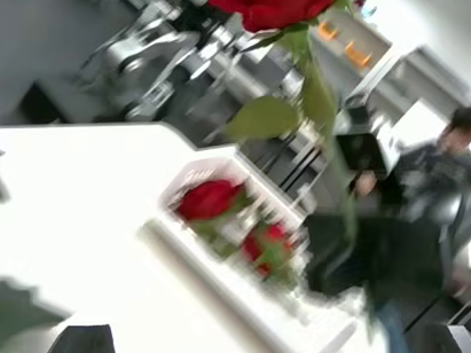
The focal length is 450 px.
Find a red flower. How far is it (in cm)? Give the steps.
Location: (209, 199)
Opposite edges: (201, 183), (217, 216)
Apparent span = sqrt((217 - 201)^2 + (216 - 183)^2) = 37 px
True span ≈ 6.2 cm
Distance = focal length * true span / apparent span = 450 * 6.2 / 37 = 75.4 cm
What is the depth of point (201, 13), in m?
2.293
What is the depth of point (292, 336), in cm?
64.7
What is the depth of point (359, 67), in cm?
523.6
